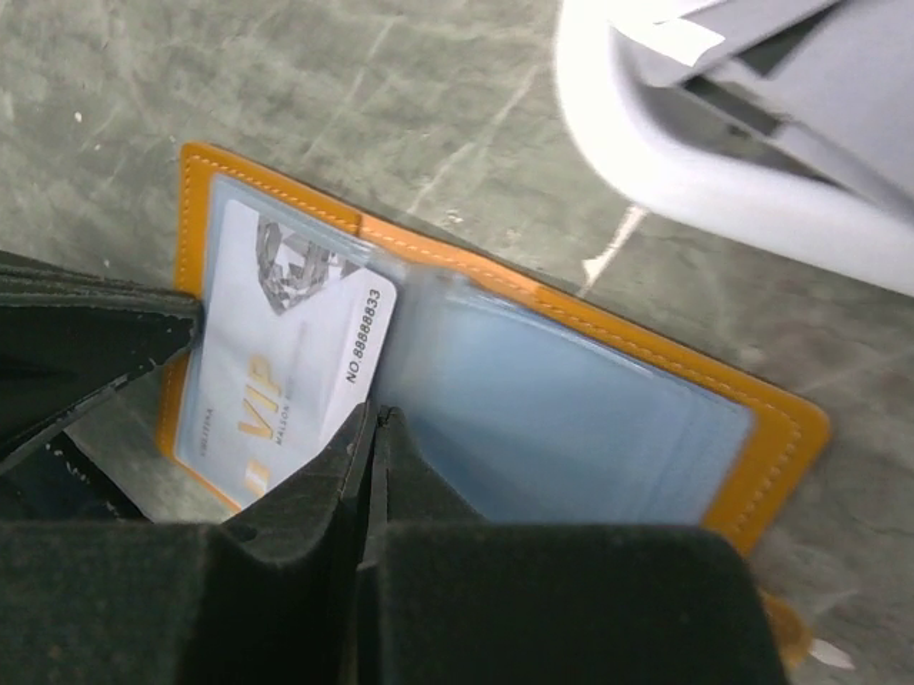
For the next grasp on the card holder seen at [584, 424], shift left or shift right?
Confirmed: right.
